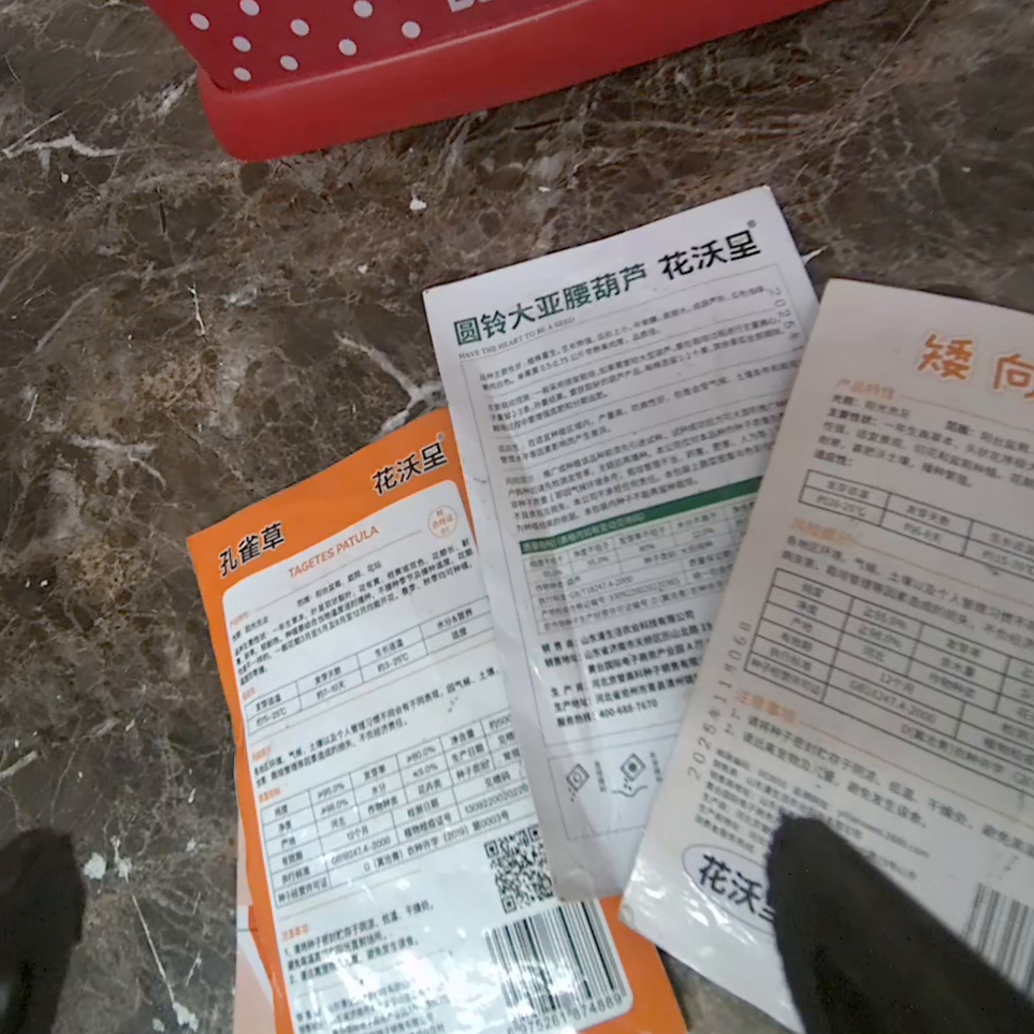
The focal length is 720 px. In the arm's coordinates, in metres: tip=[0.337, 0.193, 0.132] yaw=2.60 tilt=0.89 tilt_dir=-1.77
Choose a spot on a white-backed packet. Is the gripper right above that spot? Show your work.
White-backed packet: at (620, 479)
Where the gripper would land: (584, 801)
Gap right in the image ~ 0.017 m
Gap up in the image ~ 0.081 m
Image right, in the arm's axes = (cos(yaw), sin(yaw)) = (cos(2.60), sin(2.60)) = (-0.857, 0.516)
Image up, in the arm's axes = (-sin(yaw), cos(yaw)) = (-0.516, -0.857)
Move = gap right * image right + gap up * image up = 0.017 * (-0.857, 0.516) + 0.081 * (-0.516, -0.857) = (-0.056, -0.061) m
Goal = tip + move = (0.337, 0.193) + (-0.056, -0.061) = (0.281, 0.132) m
Distance to move = sqrt((-0.056)**2 + (-0.061)**2) = 0.083 m
Lined up (within 0.02 m)? 0.083 >= 0.02, so no
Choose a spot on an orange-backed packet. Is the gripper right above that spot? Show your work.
Orange-backed packet: at (399, 704)
Where the gripper would land: (584, 801)
Gap right in the image ~ -0.052 m
Gap up in the image ~ 0.022 m
Image right, in the arm's axes = (cos(yaw), sin(yaw)) = (cos(2.60), sin(2.60)) = (-0.857, 0.516)
Image up, in the arm's axes = (-sin(yaw), cos(yaw)) = (-0.516, -0.857)
Move = gap right * image right + gap up * image up = -0.052 * (-0.857, 0.516) + 0.022 * (-0.516, -0.857) = (0.033, -0.046) m
Goal = tip + move = (0.337, 0.193) + (0.033, -0.046) = (0.370, 0.147) m
Distance to move = sqrt(0.033**2 + (-0.046)**2) = 0.057 m
Lined up (within 0.02 m)? 0.057 >= 0.02, so no
